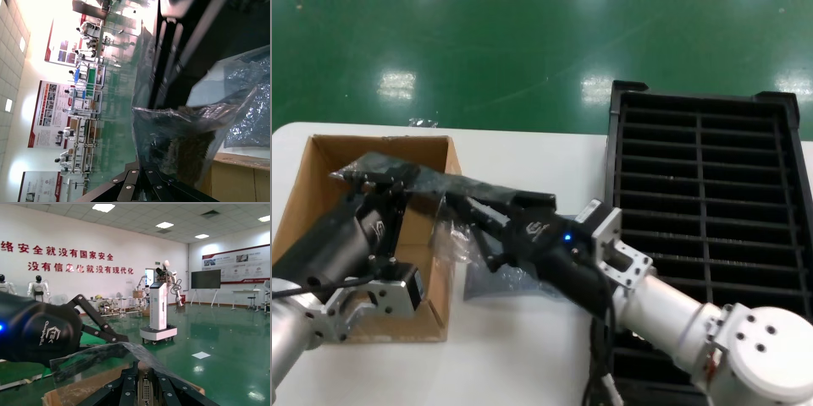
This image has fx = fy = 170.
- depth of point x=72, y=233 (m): 5.6
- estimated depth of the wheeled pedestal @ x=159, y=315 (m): 3.1
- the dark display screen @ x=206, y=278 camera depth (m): 7.3
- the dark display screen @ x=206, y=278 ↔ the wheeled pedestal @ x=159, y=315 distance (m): 5.2
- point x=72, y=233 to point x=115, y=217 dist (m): 1.6
